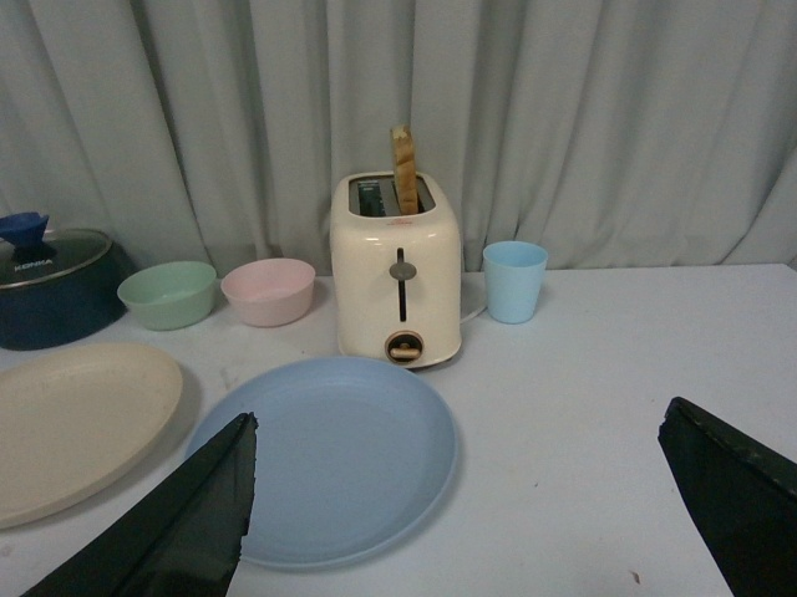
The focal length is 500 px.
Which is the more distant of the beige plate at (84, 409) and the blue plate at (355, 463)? The beige plate
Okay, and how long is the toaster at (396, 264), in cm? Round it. 18 cm
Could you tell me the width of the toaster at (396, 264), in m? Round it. 0.13 m
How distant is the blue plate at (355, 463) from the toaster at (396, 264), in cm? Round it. 18 cm
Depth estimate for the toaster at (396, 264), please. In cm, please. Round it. 46 cm
